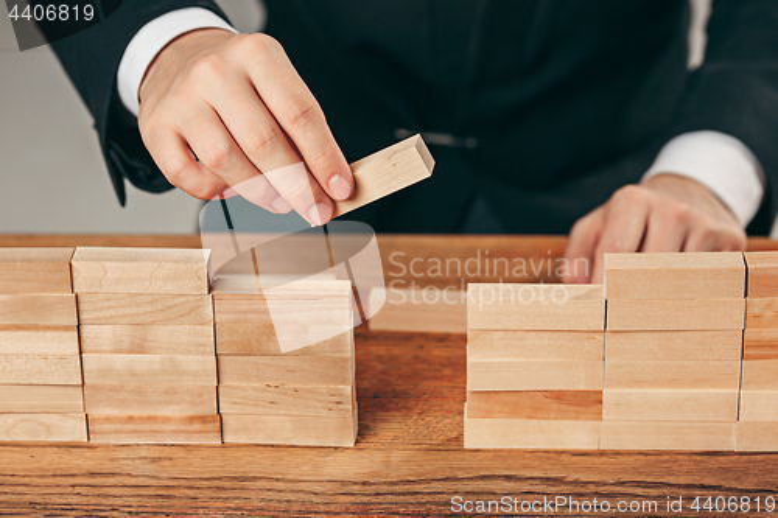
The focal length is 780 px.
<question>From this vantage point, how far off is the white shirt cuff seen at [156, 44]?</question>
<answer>approx. 51.0 cm</answer>
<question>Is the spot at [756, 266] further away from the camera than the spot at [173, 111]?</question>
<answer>no</answer>
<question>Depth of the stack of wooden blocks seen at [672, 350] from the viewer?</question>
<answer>approx. 40.2 cm</answer>
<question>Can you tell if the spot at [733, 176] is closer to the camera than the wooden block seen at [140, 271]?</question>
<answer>no</answer>
